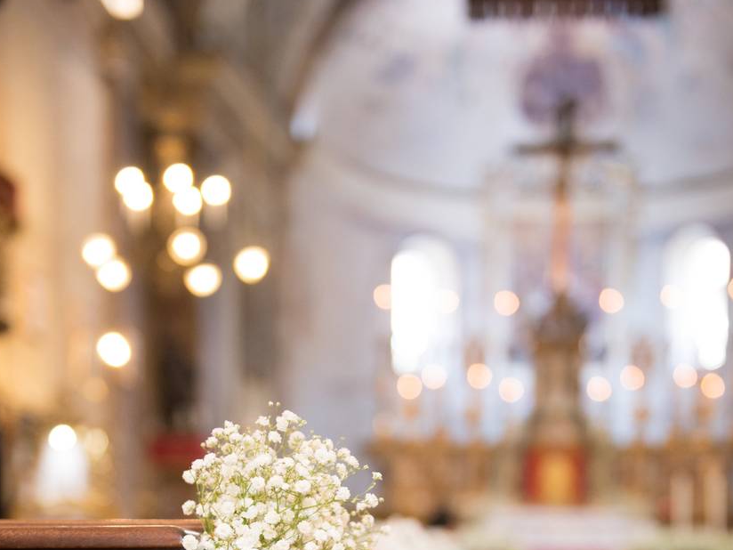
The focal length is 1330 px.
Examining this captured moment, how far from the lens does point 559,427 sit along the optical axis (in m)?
16.3

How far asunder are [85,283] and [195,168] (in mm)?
2331

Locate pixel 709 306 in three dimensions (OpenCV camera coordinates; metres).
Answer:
(5.37, 0.49, 20.75)

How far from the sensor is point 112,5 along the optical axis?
399 inches

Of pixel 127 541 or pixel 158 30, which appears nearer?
pixel 127 541

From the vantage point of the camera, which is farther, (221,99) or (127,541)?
(221,99)

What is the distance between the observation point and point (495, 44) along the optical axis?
67.4 ft

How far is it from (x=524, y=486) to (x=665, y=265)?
601cm

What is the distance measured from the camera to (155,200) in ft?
39.9

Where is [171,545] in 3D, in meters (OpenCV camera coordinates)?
(-0.42, 0.58, 2.83)

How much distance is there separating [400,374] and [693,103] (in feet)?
19.8

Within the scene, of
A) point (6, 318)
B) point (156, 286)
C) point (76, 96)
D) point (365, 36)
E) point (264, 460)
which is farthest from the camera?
point (365, 36)

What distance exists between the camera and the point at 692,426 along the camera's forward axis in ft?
63.8

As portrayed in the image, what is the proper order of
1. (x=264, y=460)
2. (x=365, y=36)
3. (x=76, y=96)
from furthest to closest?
(x=365, y=36) → (x=76, y=96) → (x=264, y=460)

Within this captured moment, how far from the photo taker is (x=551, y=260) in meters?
21.0

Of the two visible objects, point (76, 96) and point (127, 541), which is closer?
point (127, 541)

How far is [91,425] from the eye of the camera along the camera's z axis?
1004 centimetres

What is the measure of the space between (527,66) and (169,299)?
1016 centimetres

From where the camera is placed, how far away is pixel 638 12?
10505 millimetres

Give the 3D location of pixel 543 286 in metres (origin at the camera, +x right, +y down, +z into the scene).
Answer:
(2.83, 0.18, 21.15)

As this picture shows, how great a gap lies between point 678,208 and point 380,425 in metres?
6.08

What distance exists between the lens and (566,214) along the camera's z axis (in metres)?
17.8

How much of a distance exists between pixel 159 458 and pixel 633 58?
11548 millimetres
